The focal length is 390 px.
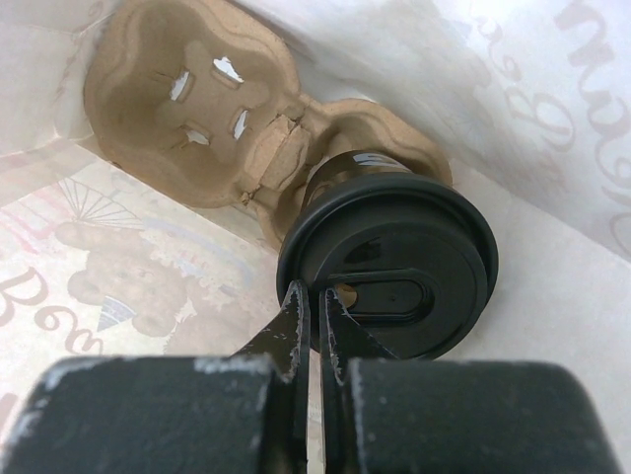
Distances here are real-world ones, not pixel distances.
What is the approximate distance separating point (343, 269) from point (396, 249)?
0.064 feet

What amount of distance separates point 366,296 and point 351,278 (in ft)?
0.042

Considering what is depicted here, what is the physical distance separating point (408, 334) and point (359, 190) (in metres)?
0.061

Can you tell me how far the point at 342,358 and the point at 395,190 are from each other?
0.071 metres

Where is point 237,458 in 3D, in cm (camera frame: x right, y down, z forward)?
(-0.6, 1.7, 3.0)

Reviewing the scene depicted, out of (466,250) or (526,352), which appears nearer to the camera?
(466,250)

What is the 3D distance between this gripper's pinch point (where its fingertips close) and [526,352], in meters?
0.098

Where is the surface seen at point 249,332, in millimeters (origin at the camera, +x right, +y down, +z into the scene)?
(-31, 41, 174)

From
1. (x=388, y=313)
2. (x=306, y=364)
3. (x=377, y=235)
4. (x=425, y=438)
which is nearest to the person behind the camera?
(x=425, y=438)

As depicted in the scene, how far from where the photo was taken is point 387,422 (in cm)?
3.1

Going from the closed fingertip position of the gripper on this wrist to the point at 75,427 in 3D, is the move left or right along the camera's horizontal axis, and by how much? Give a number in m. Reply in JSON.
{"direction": "left", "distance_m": 0.018}

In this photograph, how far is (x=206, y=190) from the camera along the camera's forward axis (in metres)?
0.218

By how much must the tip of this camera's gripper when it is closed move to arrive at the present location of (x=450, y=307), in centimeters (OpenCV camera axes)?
(5.1, 0.6, -0.3)

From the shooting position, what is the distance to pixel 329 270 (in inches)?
5.16

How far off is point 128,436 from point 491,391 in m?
0.030

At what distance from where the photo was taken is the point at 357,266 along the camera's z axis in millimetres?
135

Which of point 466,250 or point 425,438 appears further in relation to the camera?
point 466,250

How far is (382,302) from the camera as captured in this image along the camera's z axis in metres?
0.145

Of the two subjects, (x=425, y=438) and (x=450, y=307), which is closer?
(x=425, y=438)

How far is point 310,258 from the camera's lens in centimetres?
13.6

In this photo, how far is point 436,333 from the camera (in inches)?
5.99

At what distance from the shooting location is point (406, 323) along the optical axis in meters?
0.149

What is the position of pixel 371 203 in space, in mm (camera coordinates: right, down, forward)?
(18, -13, 133)

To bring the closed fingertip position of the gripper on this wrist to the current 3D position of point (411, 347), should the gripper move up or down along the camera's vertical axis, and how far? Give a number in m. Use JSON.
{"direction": "down", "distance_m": 0.023}

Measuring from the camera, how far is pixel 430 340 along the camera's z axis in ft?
0.505

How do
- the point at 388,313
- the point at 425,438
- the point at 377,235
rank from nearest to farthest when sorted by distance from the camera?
the point at 425,438
the point at 377,235
the point at 388,313
